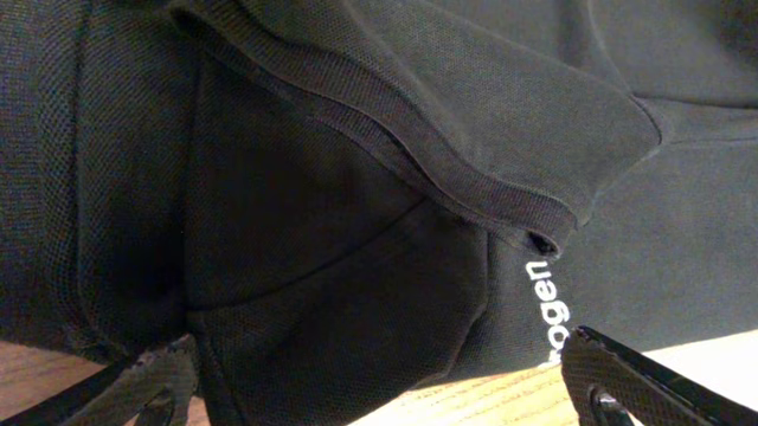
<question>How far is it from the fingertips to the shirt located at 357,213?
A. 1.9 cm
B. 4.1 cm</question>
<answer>B</answer>
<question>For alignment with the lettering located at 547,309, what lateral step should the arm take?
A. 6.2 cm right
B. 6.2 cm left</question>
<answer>A</answer>
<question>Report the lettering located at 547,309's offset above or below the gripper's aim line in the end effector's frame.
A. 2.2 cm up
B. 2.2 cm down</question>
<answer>B</answer>
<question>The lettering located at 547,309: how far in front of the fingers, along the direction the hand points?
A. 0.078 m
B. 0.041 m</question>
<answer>B</answer>
